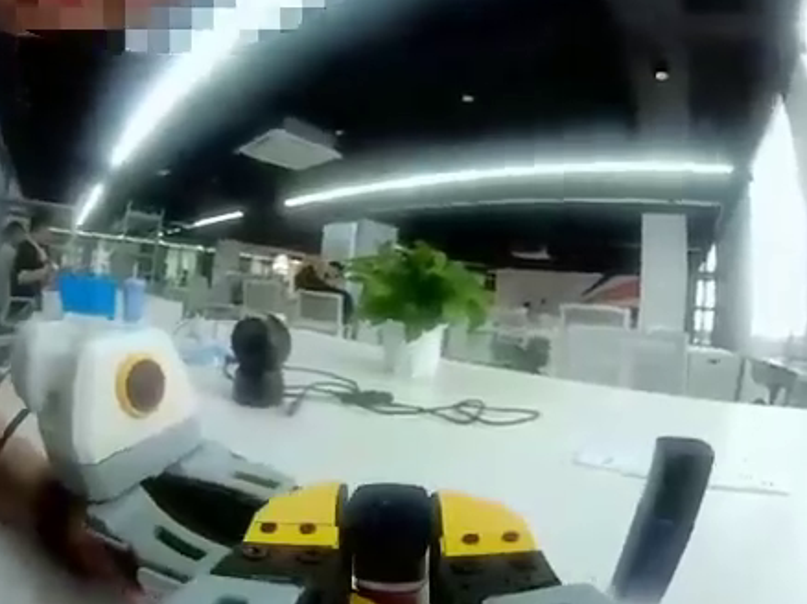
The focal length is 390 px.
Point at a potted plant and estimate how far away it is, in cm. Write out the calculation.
Position in the image: (417, 291)
Endpoints: (378, 325), (474, 274)
Size in pixels = √((474 - 378)² + (325 - 274)²) = 109 px
True size ≈ 24.9 cm
Distance from the camera = focal length · true size / size in pixels = 390 · 24.9 / 109 = 89.1 cm
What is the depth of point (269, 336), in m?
0.55
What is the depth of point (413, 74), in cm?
262.4
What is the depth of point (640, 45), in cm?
176.4
